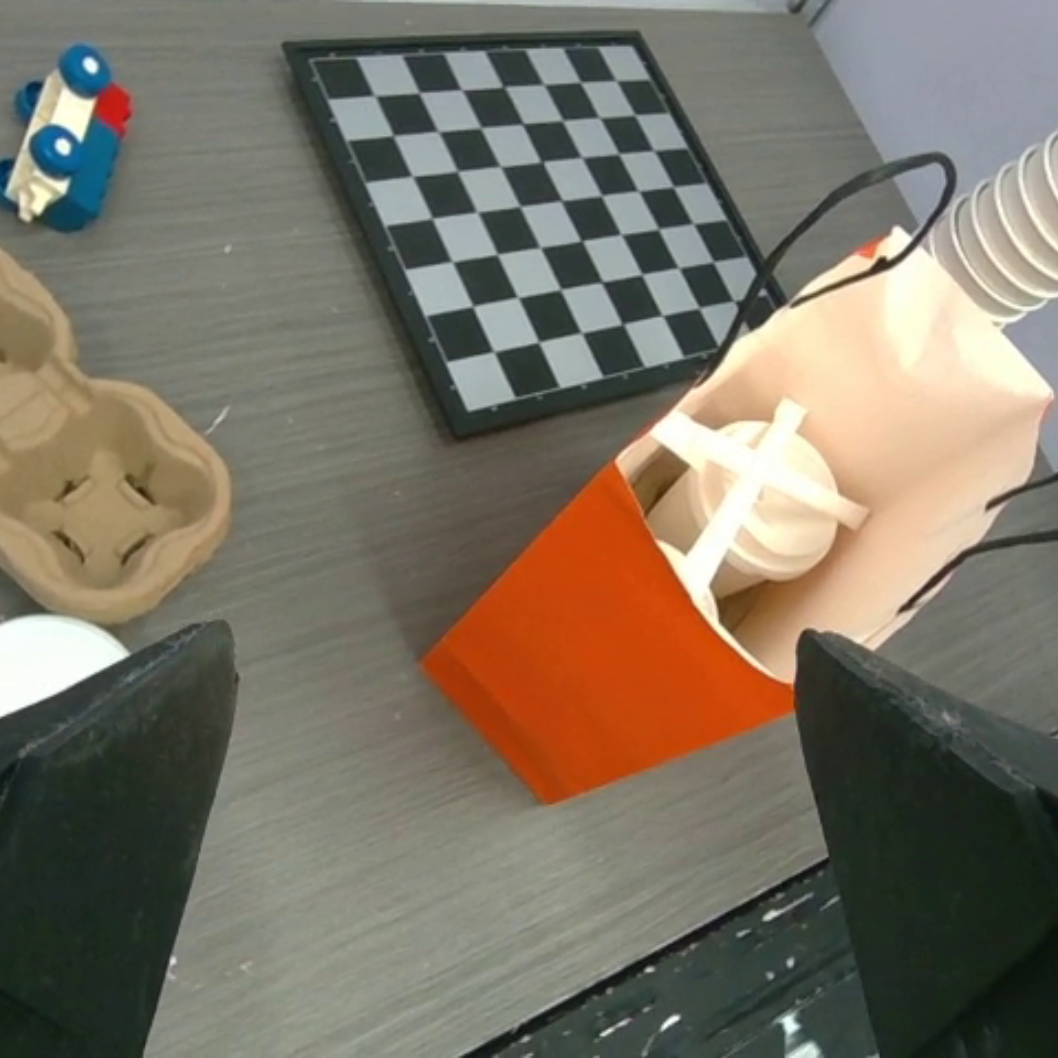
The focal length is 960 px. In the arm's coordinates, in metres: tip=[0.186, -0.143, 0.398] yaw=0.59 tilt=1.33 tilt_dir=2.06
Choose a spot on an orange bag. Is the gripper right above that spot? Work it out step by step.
Orange bag: at (585, 662)
Going straight down, the gripper lands at: (238, 873)
Error right in the picture ≈ 0.117 m
Error up in the picture ≈ 0.077 m
Picture right, in the arm's axes = (cos(yaw), sin(yaw)) = (cos(0.59), sin(0.59)) = (0.831, 0.556)
Picture up, in the arm's axes = (-sin(yaw), cos(yaw)) = (-0.556, 0.831)
Move = error right × picture right + error up × picture up = 0.117 × (0.831, 0.556) + 0.077 × (-0.556, 0.831) = (0.054, 0.129) m
Goal = tip + move = (0.186, -0.143) + (0.054, 0.129) = (0.240, -0.014) m
Distance to move = √(0.054² + 0.129²) = 0.140 m
Lined up (within 0.02 m)? 0.140 ≥ 0.02, so no
